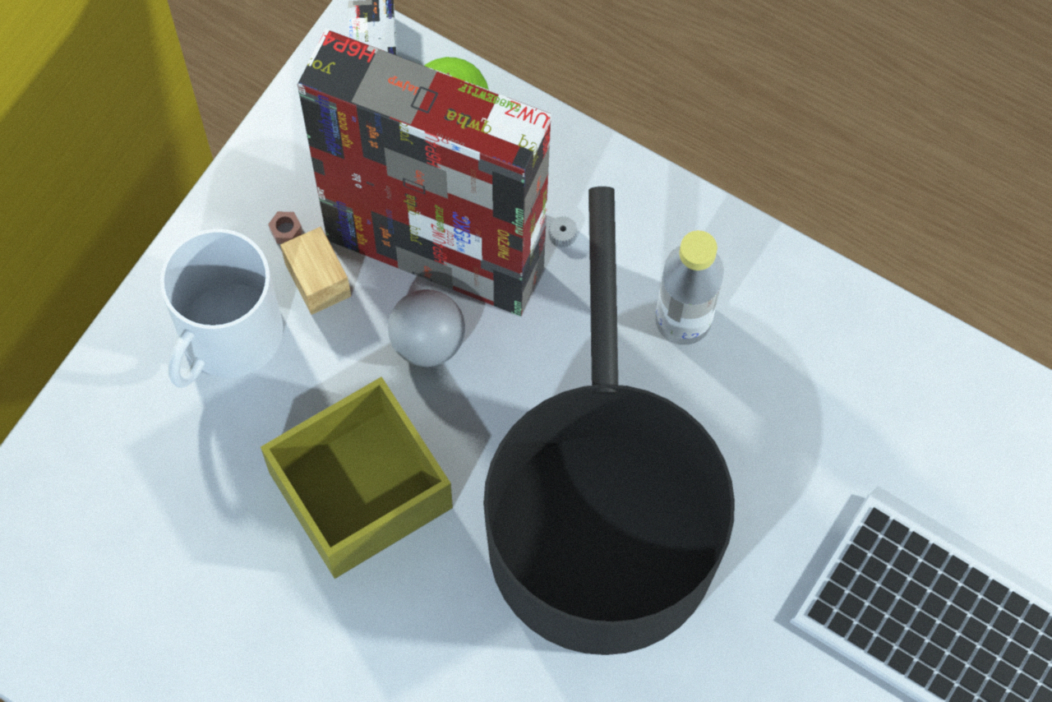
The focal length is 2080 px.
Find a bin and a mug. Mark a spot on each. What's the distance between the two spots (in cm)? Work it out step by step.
Bin: at (358, 477), depth ≈ 177.3 cm
Mug: at (220, 295), depth ≈ 183.1 cm
Offset in the image plane ≈ 20.1 cm
Depth offset = 183.1 - 177.3 = 5.8 cm
Total distance = √(offset in the image plane² + depth offset²) = √(20.1² + 5.8²) = 20.9 cm
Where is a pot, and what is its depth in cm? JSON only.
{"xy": [606, 496], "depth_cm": 176.8}
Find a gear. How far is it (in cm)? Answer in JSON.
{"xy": [562, 231], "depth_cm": 186.1}
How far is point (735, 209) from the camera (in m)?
1.872
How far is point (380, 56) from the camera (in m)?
1.594
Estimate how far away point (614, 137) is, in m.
1.896
